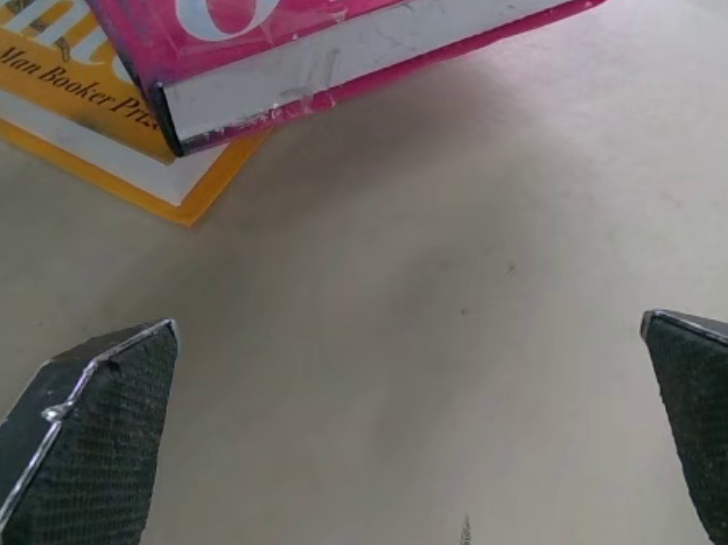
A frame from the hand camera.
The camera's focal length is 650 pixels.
### What is the range offset of pixel 328,97 behind pixel 107,374? Round it.
11 centimetres

### What distance is pixel 310,125 from the camera at? Round it.
21 centimetres

### Pixel 86,484 or pixel 5,359: which one is farther away from the camera?
pixel 5,359

### How far from the camera would you say pixel 303,256 is? Round it.
18 centimetres

### What's the depth to pixel 358,310? Round it.
17 centimetres

### What's the spatial distance between pixel 303,256 and pixel 310,125? Round it.
5 centimetres

